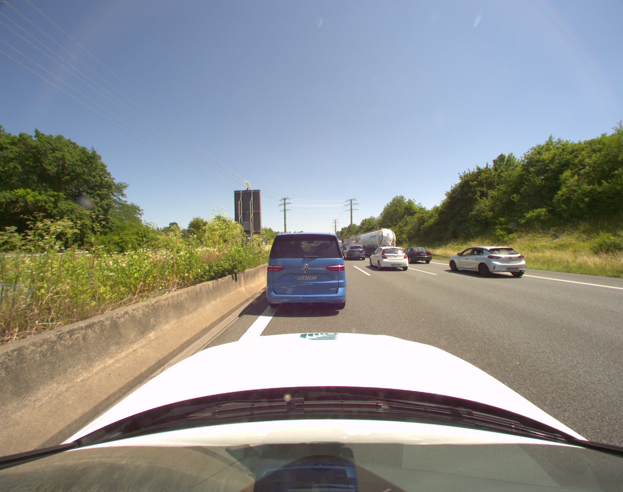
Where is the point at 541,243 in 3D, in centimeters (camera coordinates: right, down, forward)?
(1878, -12, 1937)

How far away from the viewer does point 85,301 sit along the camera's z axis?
2.82m

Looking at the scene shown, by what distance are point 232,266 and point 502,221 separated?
3076 cm

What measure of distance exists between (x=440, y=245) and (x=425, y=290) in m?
30.1

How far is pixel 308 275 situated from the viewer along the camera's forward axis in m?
5.12

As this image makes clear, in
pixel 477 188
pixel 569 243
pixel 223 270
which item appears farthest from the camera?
pixel 477 188

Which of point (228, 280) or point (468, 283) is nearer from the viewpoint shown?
point (228, 280)

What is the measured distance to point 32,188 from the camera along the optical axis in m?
32.8

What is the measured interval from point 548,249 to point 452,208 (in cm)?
1966

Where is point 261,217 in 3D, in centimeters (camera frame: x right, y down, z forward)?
(-262, -129, 1127)

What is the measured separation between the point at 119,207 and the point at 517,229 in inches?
2980

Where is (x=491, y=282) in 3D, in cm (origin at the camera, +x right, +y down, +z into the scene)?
(693, 148, 919)

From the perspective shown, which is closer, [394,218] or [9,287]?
[9,287]

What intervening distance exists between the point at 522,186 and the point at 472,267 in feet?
77.2

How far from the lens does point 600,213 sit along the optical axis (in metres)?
18.0

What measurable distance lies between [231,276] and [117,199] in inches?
2730

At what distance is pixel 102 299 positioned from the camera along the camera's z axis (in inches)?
113

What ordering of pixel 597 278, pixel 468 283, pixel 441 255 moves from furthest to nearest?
pixel 441 255, pixel 597 278, pixel 468 283

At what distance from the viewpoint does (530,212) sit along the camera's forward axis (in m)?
23.6

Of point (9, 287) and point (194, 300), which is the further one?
point (194, 300)

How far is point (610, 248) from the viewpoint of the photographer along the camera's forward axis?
46.1ft

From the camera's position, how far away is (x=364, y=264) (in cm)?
1892

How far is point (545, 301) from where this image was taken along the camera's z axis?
604 cm
